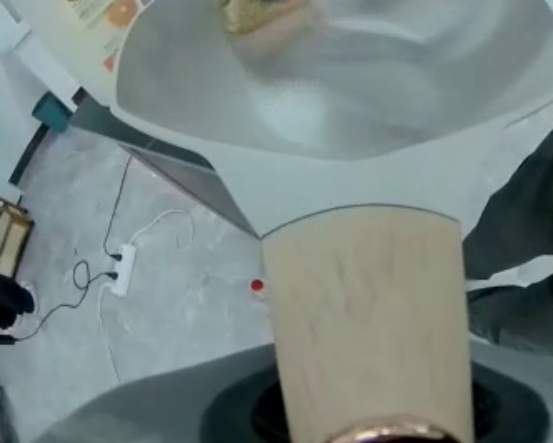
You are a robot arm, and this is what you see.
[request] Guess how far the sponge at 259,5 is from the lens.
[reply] 18.5 centimeters
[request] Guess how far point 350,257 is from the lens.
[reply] 6.5 centimeters
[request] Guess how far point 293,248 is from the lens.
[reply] 7.4 centimeters
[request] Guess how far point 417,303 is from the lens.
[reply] 5.5 centimeters
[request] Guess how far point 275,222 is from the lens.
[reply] 8.1 centimeters
